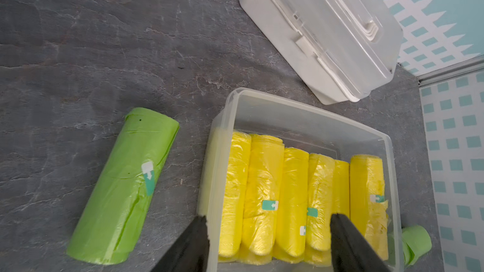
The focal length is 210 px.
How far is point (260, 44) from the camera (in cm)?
36.7
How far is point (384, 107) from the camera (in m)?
0.555
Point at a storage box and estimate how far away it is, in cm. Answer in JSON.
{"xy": [313, 130], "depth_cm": 34.7}
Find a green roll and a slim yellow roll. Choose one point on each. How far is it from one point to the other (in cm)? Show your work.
Green roll: at (109, 227), depth ≈ 17.6 cm
Slim yellow roll: at (267, 147), depth ≈ 27.3 cm
Difference across the image ≈ 13.8 cm
Depth difference = 27.3 − 17.6 = 9.7 cm
Straight-line distance = √(difference across the image² + depth difference²) = √(13.8² + 9.7²) = 16.9 cm
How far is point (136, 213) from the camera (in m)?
0.189
